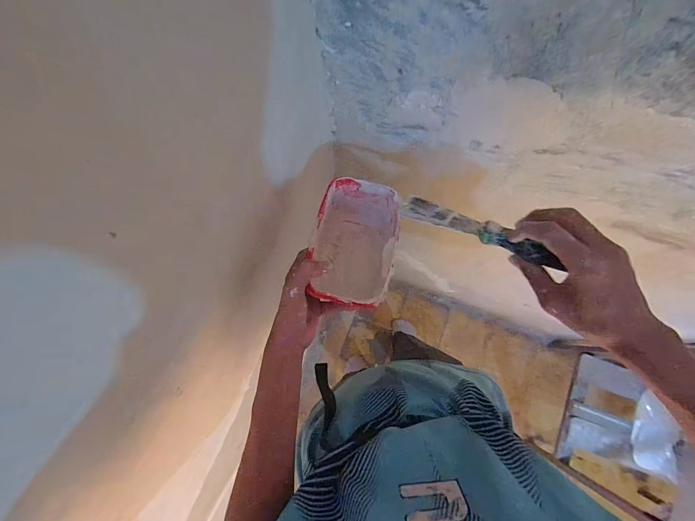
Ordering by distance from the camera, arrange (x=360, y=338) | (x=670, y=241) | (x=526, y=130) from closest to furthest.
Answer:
(x=526, y=130) < (x=670, y=241) < (x=360, y=338)

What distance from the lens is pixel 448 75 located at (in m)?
0.334

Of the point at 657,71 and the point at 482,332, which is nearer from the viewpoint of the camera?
the point at 657,71

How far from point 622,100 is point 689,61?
50 millimetres

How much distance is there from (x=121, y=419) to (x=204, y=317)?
115 millimetres

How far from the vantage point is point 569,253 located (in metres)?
0.275

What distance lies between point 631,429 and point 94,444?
1.566 meters

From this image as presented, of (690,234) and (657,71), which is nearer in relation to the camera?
(657,71)

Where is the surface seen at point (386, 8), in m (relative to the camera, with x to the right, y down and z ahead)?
(0.036, -0.237, 0.291)

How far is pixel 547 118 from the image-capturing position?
0.340 m

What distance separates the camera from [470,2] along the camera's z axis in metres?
0.260

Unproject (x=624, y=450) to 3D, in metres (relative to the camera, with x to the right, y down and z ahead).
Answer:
(1.006, 0.689, 1.125)

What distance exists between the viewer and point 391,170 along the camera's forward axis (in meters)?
0.566

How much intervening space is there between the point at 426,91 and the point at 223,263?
31.0 centimetres

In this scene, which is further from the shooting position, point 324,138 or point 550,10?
point 324,138

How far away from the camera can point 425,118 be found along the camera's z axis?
1.338 ft

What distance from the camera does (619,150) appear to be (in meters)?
0.341

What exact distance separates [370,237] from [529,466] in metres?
0.319

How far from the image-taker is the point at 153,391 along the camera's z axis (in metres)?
0.296

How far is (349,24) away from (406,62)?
0.071 metres

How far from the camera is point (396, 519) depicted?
25.3 centimetres

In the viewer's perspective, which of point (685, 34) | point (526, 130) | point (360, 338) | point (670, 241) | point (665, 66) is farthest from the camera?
point (360, 338)

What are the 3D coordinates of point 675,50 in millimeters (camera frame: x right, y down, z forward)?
(253, -162, 239)
